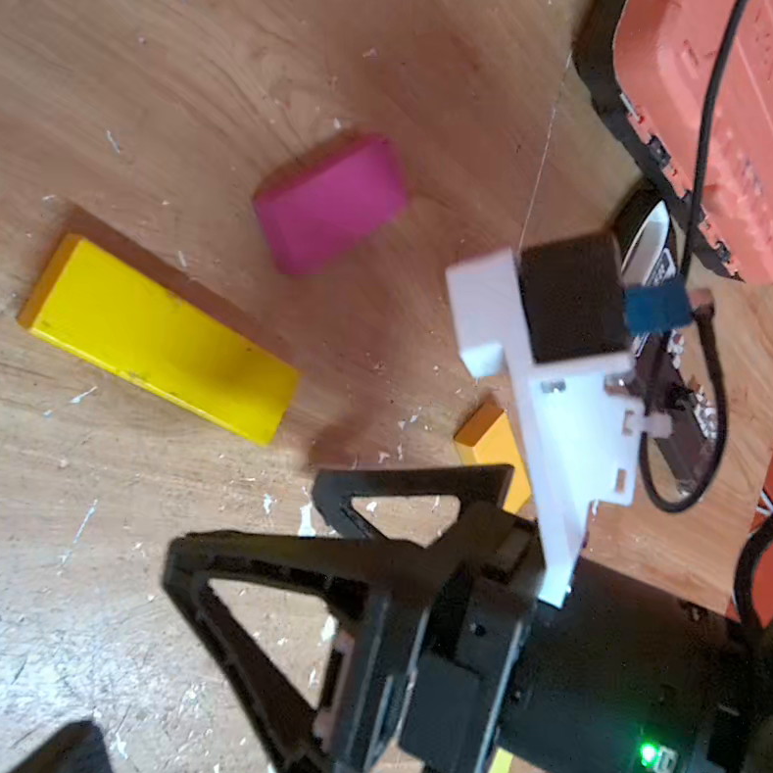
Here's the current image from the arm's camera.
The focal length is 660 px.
Question: Give an estimate of the overall length of the yellow block near x=100, y=312. Use centimetres.
Answer: 9.1 centimetres.

Question: ok so the yellow block near x=100, y=312 and the magenta block near x=329, y=210, which one is further away from the camera in this shot
Answer: The magenta block.

